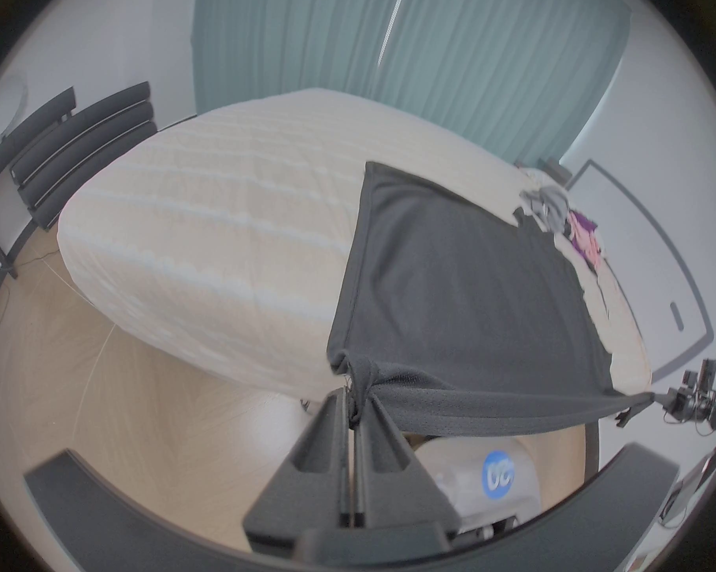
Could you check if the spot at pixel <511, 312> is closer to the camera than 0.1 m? no
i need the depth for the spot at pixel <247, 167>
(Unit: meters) about 0.251 m
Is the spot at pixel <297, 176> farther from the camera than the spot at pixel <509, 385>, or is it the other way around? the spot at pixel <297, 176>
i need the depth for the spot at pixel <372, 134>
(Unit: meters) about 0.469 m
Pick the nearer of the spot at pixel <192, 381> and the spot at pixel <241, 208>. the spot at pixel <241, 208>
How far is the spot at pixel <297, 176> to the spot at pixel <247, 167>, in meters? about 0.079 m
